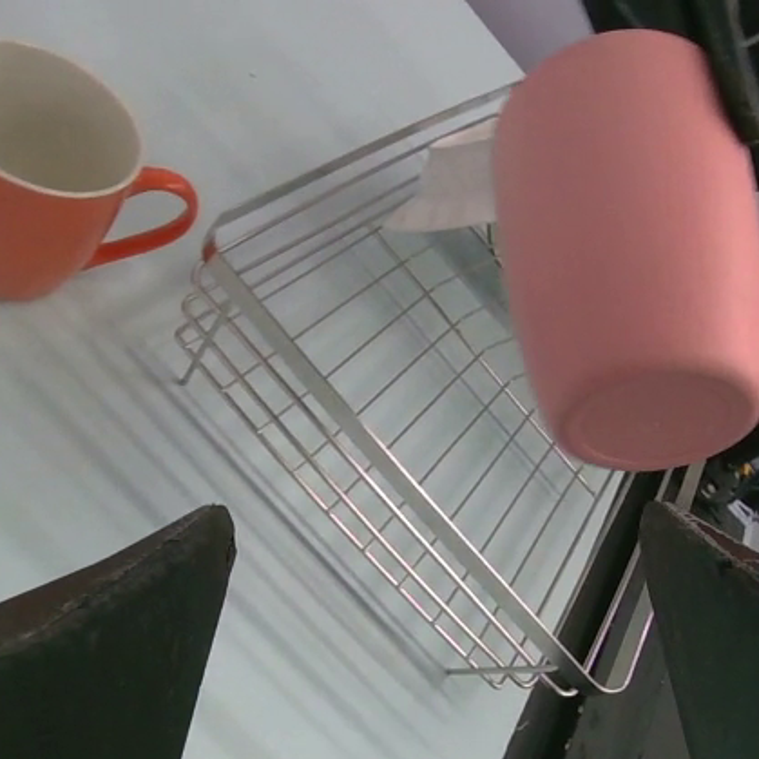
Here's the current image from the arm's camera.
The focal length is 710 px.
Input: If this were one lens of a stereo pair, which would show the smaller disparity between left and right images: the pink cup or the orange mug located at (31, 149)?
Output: the orange mug
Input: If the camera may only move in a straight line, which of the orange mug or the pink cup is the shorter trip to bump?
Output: the pink cup
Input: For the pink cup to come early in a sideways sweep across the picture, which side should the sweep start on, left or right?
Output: right
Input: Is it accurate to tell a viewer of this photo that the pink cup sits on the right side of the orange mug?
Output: yes
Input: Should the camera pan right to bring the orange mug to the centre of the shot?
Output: no
